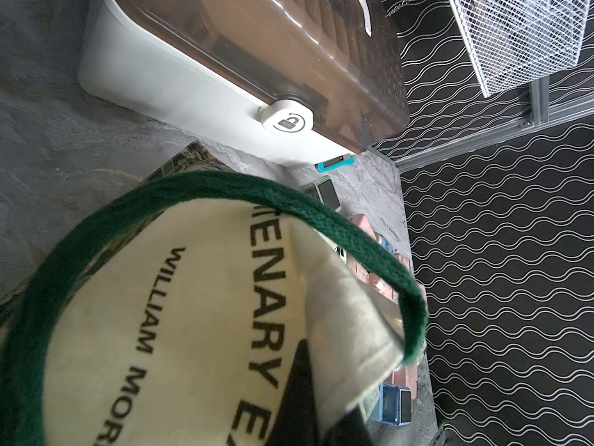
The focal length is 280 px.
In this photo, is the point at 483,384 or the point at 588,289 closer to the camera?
the point at 588,289

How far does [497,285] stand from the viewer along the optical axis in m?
0.742

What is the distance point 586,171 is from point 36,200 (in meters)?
1.031

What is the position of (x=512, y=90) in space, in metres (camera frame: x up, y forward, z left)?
(0.302, 0.601, -0.525)

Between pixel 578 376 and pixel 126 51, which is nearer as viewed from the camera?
pixel 126 51

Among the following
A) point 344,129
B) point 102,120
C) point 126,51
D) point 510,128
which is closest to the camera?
point 126,51

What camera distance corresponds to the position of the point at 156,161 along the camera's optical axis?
31.5 centimetres

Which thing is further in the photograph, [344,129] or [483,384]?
[483,384]

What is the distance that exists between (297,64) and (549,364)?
2.912 ft

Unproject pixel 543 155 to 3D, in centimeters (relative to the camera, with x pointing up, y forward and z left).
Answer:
(17.7, 69.3, -69.1)

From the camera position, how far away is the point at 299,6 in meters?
0.190

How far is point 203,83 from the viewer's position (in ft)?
0.807

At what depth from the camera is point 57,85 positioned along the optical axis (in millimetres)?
261

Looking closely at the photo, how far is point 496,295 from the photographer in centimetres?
74.2

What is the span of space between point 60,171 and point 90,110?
0.063 m

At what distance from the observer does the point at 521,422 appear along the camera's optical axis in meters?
0.682

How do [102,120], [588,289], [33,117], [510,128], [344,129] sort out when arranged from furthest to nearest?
[510,128], [588,289], [344,129], [102,120], [33,117]

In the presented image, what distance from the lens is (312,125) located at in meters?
0.295

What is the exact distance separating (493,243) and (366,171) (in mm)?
433

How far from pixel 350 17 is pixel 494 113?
2.153ft

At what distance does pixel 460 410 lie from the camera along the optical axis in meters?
0.779

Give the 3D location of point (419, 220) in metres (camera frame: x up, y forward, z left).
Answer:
(0.010, 0.925, -0.432)

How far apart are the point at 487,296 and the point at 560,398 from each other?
254mm
